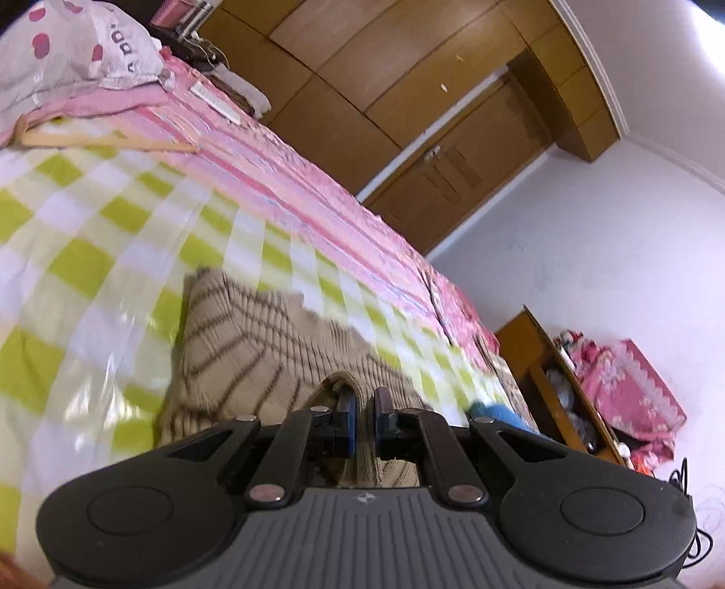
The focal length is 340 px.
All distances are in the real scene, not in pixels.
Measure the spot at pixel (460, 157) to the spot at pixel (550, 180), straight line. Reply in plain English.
About 94.4 cm.

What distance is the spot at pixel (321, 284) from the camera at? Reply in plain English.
Around 56.6 cm.

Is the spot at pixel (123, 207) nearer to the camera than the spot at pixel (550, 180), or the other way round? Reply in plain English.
The spot at pixel (123, 207), it seems.

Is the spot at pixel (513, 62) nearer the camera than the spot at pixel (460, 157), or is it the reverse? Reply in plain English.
the spot at pixel (513, 62)

